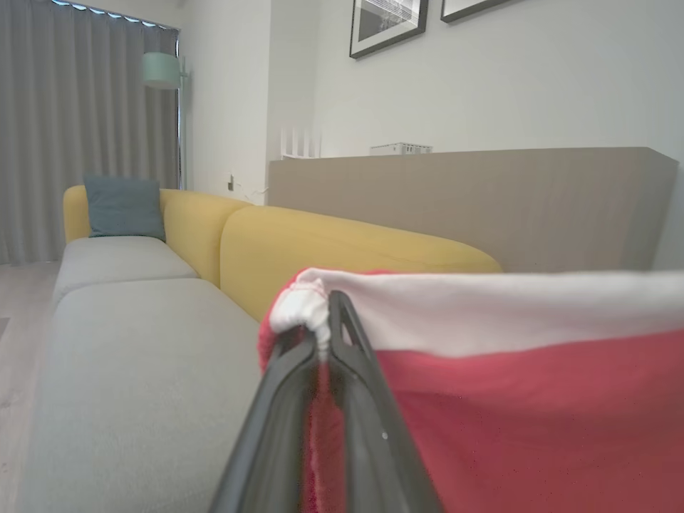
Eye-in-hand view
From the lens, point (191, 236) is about 1.81 m away.
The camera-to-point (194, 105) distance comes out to 2.78 m.
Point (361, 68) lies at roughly 1.60 m from the camera.
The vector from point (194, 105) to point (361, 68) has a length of 1.78 m.
